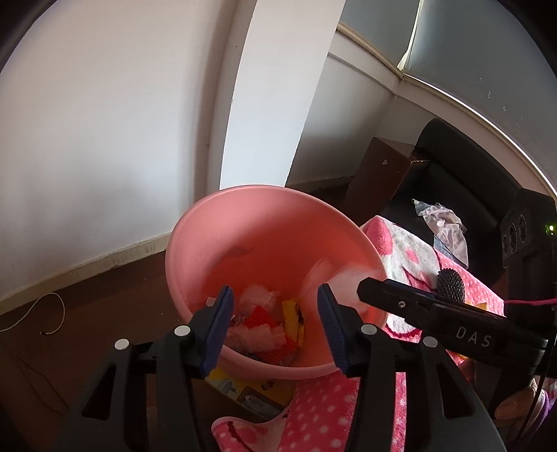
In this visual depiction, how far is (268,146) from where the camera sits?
2.011 ft

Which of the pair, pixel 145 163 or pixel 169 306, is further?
pixel 169 306

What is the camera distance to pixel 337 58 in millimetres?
704

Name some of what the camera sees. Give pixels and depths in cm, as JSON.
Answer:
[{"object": "pink bin", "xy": [244, 226], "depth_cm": 29.8}]

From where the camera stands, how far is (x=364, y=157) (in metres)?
0.76

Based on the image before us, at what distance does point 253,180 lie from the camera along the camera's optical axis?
681mm

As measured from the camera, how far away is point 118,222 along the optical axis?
22.32 inches

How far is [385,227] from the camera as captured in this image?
32.7 cm

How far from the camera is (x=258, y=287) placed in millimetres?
378

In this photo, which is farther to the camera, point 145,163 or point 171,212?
point 171,212

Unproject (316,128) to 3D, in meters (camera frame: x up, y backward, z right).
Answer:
(0.560, -1.002, 0.202)

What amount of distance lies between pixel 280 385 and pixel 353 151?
1452 mm

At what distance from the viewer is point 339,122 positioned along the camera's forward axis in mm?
1068

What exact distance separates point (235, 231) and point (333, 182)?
1.30 metres

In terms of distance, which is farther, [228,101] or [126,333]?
[126,333]

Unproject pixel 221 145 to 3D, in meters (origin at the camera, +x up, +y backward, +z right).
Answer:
(0.246, -0.534, -0.150)

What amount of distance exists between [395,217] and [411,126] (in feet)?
3.10

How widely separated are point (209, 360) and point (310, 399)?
16.5 centimetres
